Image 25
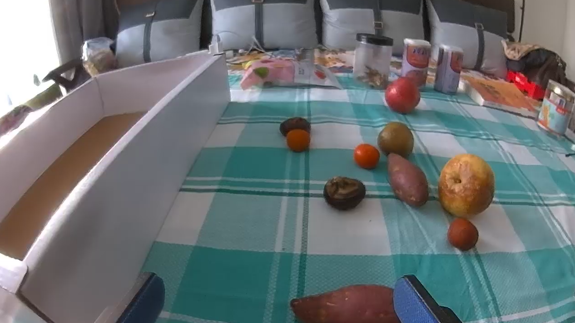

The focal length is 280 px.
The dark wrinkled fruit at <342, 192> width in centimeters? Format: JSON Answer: {"result_cm": 4.1}
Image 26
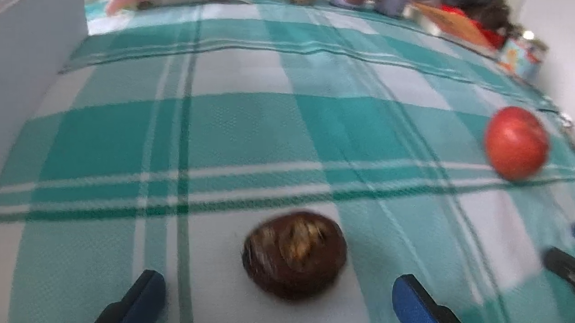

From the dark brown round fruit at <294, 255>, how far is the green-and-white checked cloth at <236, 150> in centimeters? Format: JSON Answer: {"result_cm": 8.0}
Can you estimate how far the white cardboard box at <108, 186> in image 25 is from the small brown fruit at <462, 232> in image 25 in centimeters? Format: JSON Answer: {"result_cm": 29.7}
